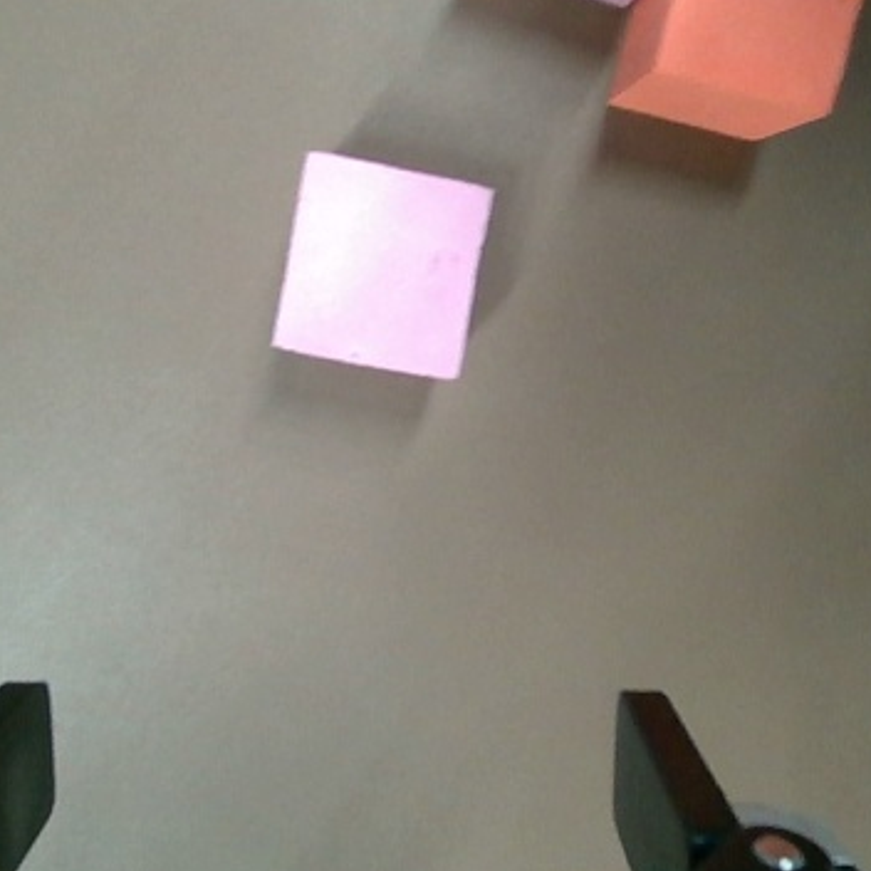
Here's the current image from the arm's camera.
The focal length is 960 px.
1. Would a 8 cm advance of the TCP along its approach vector fall short of the red block at pixel column 738, row 35?
yes
2. how far left-right is the red block at pixel column 738, row 35 relative to the hand
From here, 11.8 cm right.
3. Move the jaws to point at the pink block at pixel column 384, row 243: how far each way?
Needs 0.6 cm right and 9.3 cm up to point at the pink block at pixel column 384, row 243.
4. In gripper-forward terms, how far away is the pink block at pixel column 384, row 243 from the tips?
14.9 cm in the pointing direction.
